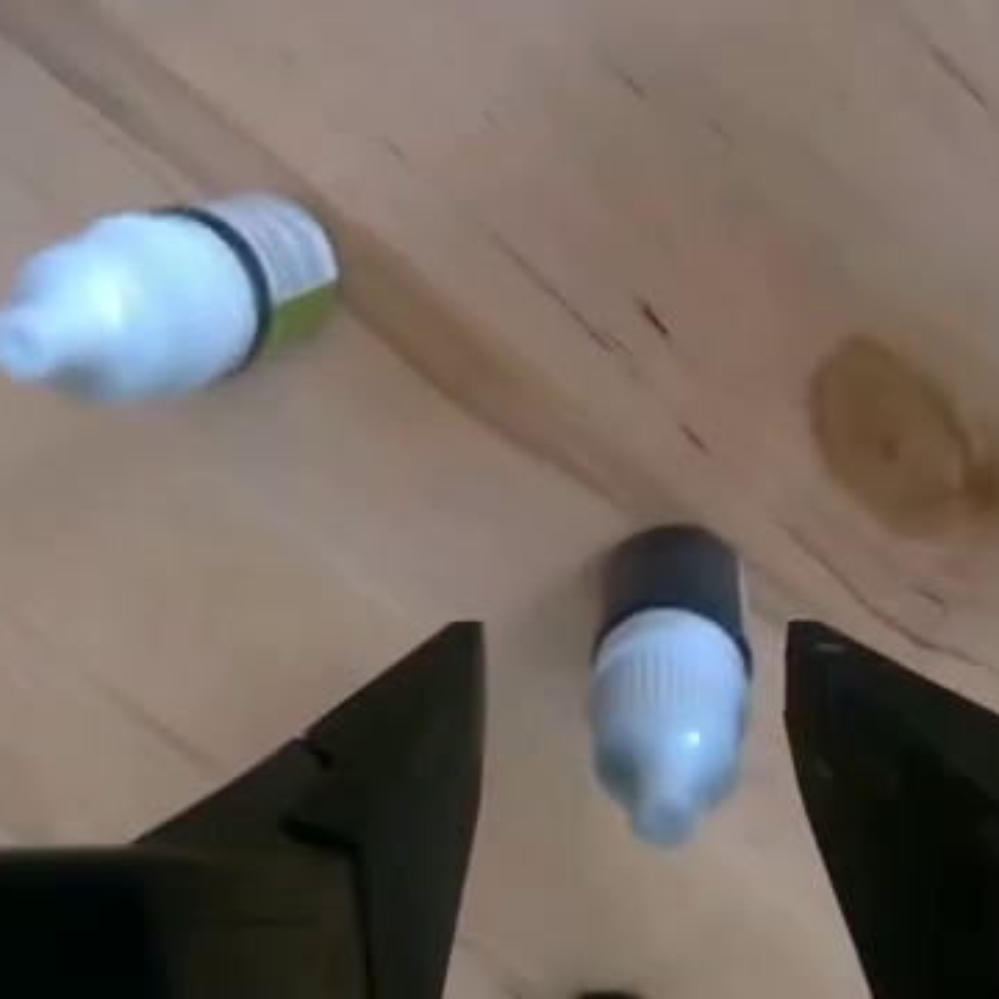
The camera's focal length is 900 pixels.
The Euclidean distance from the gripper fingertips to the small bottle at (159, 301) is seven centimetres.
